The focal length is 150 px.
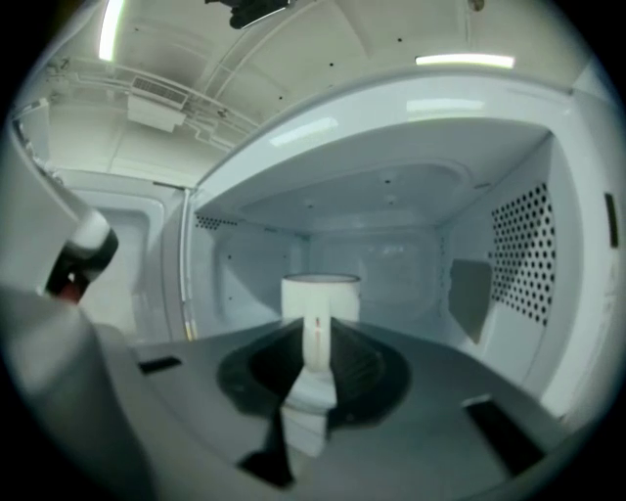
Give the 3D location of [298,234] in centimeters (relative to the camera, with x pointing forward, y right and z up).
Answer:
(33.6, -3.8, 2.9)

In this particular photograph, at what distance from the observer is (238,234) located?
8.19 inches

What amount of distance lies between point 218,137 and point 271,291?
3.110 metres

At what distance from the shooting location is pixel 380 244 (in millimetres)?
282

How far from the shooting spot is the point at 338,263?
328 millimetres

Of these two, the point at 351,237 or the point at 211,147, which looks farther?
the point at 211,147

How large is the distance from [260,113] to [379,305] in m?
3.869

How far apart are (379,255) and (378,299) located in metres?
0.090

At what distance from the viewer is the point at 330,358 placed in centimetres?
9.8

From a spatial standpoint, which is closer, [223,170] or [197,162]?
[223,170]

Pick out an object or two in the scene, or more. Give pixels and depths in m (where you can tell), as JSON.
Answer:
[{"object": "white cup", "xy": [322, 296], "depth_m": 0.106}, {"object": "perforated cavity wall", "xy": [523, 255]}]

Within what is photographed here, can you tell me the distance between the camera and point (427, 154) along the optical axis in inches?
2.04

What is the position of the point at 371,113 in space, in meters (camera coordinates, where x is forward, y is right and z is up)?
(0.046, 0.023, 0.054)

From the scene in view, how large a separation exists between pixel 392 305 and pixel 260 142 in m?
0.319

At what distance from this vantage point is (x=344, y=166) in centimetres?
7.2

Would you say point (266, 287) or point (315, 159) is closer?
point (315, 159)

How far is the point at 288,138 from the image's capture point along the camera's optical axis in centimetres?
6.8

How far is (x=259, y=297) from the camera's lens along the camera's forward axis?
251 mm
